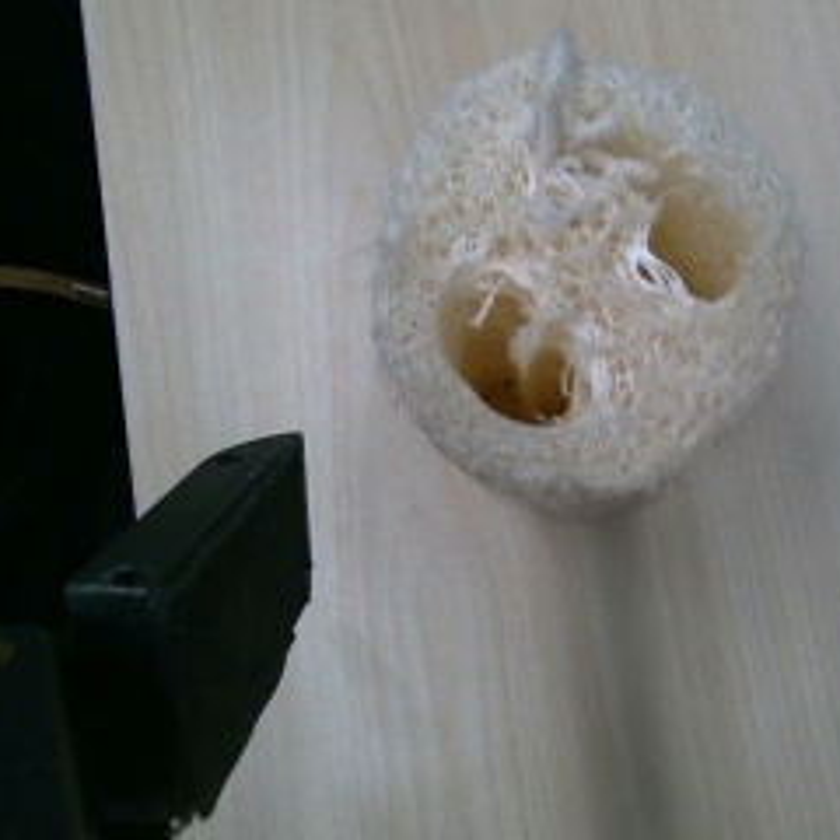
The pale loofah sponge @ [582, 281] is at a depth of 101 mm.
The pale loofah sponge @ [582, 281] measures 55 mm across.
